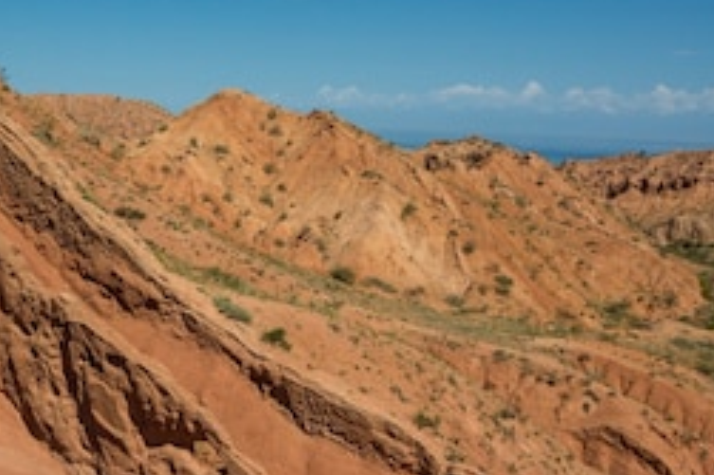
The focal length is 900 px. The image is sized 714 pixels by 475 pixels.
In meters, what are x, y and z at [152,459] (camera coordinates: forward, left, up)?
(17.58, 4.18, -4.54)

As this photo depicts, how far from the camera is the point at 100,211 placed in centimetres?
2024

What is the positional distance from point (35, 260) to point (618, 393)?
1973cm

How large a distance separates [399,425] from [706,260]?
61757 mm

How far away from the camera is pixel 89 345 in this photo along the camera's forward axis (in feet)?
59.0

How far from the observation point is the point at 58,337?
1837 cm

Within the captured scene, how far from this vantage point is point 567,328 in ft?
141

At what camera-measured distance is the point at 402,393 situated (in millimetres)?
22334

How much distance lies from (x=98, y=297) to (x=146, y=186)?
808 inches

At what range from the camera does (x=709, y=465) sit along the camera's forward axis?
28.9 m

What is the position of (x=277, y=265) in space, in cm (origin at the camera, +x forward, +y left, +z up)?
(3300, 299, -109)

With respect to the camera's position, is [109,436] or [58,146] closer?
[109,436]

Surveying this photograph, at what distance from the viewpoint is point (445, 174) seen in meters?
56.3

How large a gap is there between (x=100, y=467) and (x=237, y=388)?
3392mm

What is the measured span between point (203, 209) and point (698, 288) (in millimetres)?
31389

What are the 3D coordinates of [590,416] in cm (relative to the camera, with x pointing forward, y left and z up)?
(2807, -686, -550)

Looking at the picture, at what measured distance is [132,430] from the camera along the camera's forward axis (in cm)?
1776

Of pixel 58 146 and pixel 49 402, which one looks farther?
pixel 58 146

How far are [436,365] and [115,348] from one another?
1054 centimetres

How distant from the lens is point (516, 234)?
5228 cm
